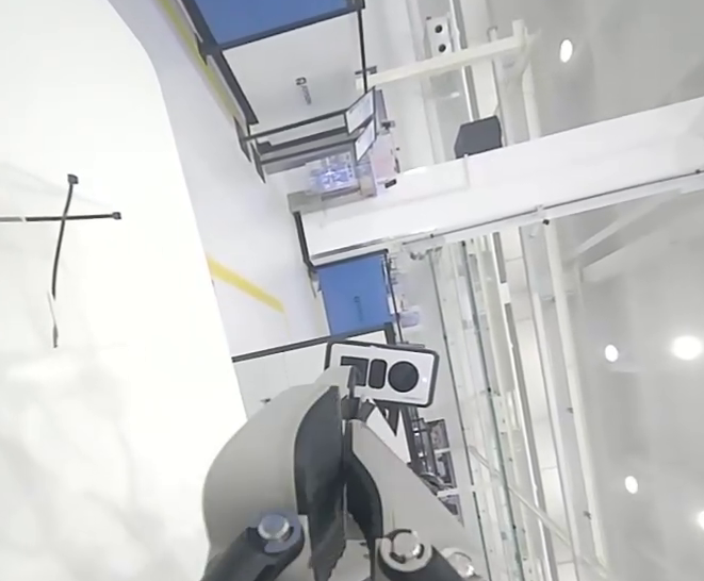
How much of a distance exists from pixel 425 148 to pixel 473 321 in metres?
1.799

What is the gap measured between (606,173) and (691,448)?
223.7cm

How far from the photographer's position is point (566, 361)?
191.21 inches

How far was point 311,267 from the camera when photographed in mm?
4406

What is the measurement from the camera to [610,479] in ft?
14.883

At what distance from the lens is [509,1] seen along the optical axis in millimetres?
5213

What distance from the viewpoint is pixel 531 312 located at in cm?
524.0

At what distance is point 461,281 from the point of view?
18.011 ft

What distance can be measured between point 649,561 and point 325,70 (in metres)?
4.785

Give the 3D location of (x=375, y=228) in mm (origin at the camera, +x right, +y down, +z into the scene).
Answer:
(180, -444, 3937)

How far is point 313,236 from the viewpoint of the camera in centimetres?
400.1

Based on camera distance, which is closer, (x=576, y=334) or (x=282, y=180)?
(x=282, y=180)

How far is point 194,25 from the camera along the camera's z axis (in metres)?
2.791

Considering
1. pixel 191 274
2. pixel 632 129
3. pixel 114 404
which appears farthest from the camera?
pixel 632 129

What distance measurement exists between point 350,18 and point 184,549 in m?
3.001

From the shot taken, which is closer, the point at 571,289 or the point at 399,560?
the point at 399,560

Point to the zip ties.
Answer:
(64, 218)

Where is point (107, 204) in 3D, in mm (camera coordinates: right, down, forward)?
(-201, -67, 422)
